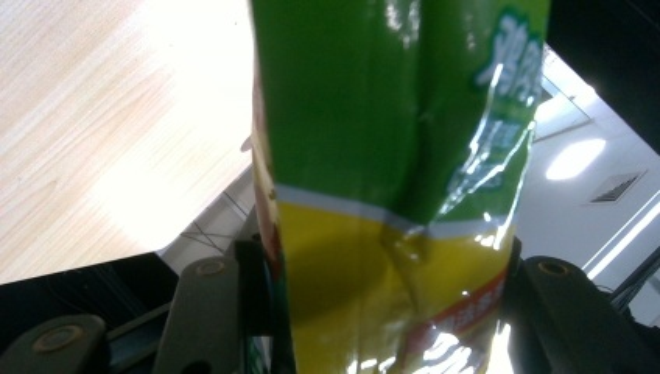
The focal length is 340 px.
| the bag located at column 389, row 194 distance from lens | 0.058 m |
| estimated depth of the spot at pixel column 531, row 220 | 2.586 m |
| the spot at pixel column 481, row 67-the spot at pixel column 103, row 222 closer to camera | The spot at pixel column 481, row 67 |
